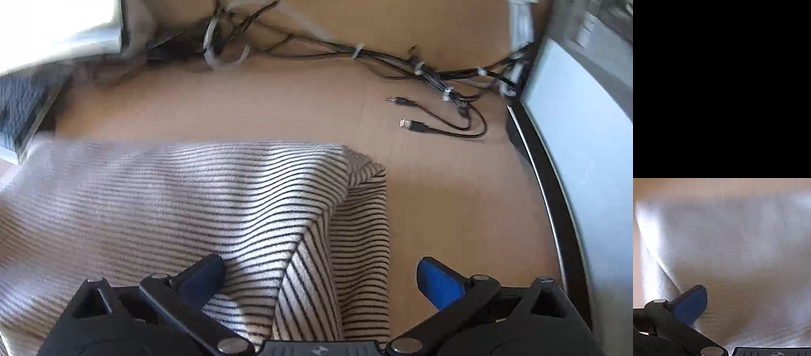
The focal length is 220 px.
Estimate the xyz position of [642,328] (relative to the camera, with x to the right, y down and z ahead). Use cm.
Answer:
(-3.8, 2.8, 9.6)

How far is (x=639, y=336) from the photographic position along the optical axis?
0.07m

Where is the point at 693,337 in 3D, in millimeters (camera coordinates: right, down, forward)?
(-11, 25, 78)

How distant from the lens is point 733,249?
0.20 m

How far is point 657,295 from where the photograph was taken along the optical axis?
0.651 feet

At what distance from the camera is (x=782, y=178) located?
12.39 inches

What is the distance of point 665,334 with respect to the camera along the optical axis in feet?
0.27

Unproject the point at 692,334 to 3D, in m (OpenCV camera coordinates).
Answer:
(-0.012, 0.025, 0.079)

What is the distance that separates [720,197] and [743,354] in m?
0.24

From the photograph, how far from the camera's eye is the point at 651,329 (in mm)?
95

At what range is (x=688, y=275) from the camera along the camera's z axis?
0.20m

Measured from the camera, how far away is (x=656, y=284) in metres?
0.20

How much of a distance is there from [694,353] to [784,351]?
29mm

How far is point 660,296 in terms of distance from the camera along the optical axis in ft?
0.64
